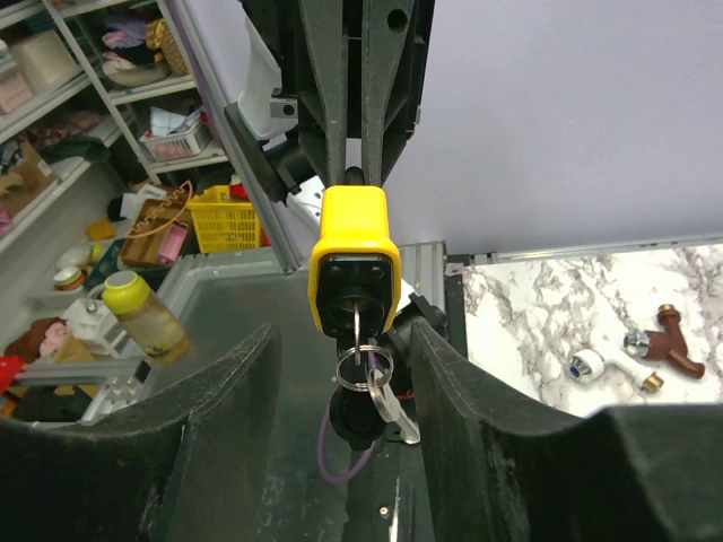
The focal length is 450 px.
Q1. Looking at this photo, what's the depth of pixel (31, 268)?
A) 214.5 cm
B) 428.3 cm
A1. A

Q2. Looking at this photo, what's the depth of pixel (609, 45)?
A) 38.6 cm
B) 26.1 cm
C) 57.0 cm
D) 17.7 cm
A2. C

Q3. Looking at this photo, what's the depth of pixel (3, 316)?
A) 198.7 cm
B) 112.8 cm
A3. A

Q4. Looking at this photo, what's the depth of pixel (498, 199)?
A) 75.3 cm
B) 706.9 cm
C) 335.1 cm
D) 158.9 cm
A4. A

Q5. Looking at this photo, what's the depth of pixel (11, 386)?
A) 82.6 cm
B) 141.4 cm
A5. A

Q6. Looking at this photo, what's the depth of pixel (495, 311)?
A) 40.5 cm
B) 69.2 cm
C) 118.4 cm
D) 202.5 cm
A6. B

